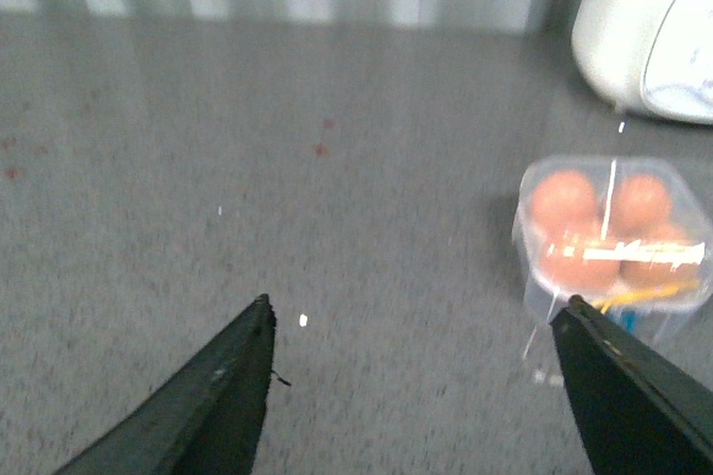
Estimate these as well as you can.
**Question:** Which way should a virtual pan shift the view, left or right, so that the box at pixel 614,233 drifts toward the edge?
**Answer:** left

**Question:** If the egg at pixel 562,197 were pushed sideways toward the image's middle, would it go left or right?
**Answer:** left

